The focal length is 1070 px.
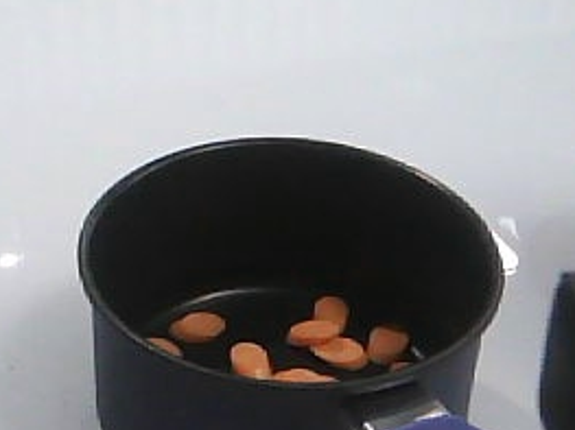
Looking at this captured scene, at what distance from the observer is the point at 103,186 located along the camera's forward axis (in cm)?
62.8

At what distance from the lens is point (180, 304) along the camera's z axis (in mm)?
535

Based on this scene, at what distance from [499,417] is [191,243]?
16.0 cm

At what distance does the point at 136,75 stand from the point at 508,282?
314mm

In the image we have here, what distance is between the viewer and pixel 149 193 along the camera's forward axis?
492mm

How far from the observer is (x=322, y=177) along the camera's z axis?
51.2cm

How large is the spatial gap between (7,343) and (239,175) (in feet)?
0.44

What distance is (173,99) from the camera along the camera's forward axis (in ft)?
2.37

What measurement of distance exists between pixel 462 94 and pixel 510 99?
0.03 m

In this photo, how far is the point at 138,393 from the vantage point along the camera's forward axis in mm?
407

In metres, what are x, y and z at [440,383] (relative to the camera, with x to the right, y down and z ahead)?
(0.054, 0.059, 0.399)

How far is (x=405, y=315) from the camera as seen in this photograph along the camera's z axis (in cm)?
51.9

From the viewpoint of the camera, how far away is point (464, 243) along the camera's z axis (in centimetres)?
46.3

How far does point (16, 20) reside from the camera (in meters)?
0.82

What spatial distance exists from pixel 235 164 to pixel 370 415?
0.17 meters

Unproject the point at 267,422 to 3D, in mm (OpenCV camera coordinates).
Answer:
(-7, 70, 381)

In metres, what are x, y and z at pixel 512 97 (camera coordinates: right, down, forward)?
(0.156, -0.082, 0.753)

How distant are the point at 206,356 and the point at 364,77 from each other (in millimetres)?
320
